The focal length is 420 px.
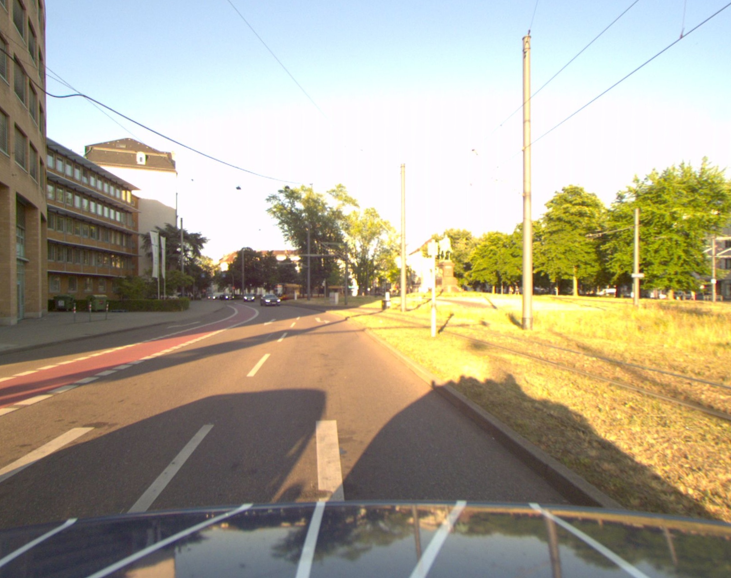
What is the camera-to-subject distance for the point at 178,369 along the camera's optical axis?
9127mm

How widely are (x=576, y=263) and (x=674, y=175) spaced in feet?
50.3

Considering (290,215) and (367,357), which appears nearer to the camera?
(367,357)

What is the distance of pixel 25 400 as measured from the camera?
6.41 m

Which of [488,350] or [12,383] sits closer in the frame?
[12,383]

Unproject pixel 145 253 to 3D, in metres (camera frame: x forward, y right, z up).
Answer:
(59.13, -33.28, 5.28)

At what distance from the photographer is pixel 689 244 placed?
165ft

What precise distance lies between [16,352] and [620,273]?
6762cm

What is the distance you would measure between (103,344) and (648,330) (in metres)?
20.2

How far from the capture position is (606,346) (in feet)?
41.6

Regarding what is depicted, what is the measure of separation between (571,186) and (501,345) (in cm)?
5646

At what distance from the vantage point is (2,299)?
18298mm

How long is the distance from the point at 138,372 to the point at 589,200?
64.9 m

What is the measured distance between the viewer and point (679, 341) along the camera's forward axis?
14.3 meters

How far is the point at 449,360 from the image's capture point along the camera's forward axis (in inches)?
378

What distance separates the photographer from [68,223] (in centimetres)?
4133

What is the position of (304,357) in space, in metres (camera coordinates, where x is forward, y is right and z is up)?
(10.62, -1.65, -1.78)

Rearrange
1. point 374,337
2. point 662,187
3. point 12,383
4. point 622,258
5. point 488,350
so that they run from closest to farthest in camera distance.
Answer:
point 12,383, point 488,350, point 374,337, point 662,187, point 622,258

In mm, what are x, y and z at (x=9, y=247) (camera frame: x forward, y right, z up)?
(18431, -17387, 2032)

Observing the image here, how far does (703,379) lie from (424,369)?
16.4 ft

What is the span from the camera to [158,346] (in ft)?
44.5

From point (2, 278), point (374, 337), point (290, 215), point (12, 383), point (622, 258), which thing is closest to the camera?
point (12, 383)

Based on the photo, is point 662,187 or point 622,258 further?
point 622,258
